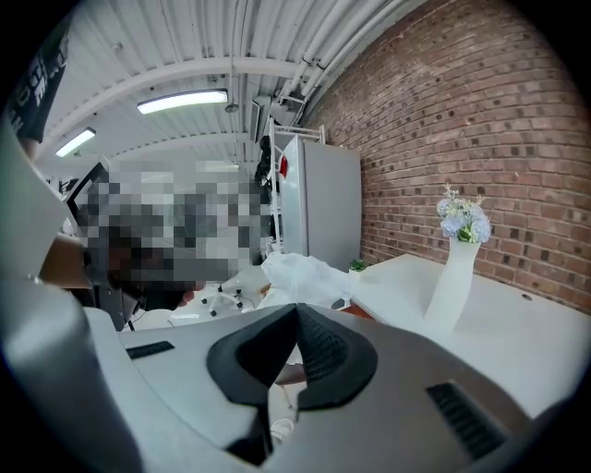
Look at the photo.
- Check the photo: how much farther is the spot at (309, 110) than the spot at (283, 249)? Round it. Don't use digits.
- Twenty-seven centimetres.
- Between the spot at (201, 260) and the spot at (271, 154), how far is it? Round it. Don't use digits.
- One hundred forty-two centimetres.
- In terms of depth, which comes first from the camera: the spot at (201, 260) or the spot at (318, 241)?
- The spot at (201, 260).
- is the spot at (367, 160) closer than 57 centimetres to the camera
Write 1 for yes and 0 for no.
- 0
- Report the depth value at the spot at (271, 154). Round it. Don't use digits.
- One hundred twenty-six centimetres.
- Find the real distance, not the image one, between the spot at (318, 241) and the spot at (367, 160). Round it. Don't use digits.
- Eighty centimetres.
